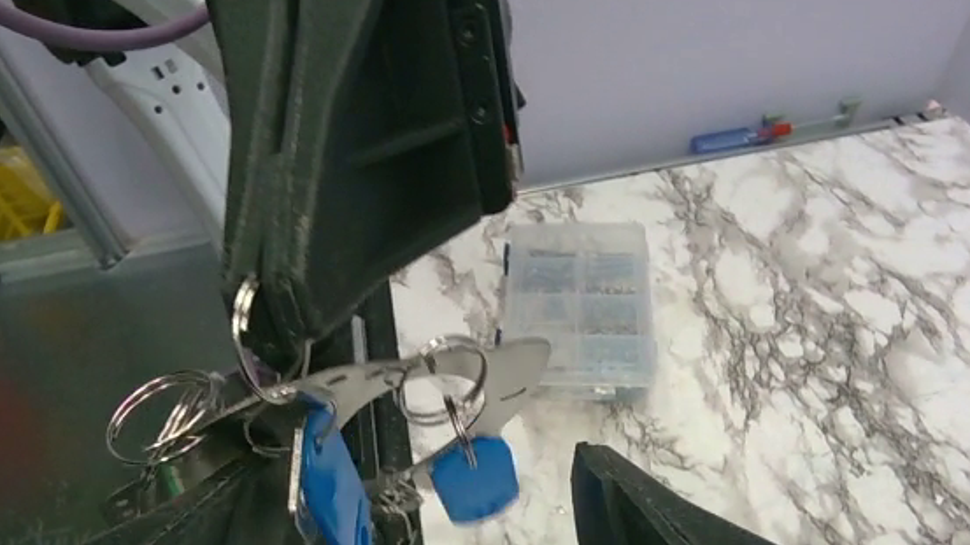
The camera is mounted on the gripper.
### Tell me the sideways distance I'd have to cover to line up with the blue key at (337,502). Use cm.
left 1.7 centimetres

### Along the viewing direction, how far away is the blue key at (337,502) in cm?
13.1 centimetres

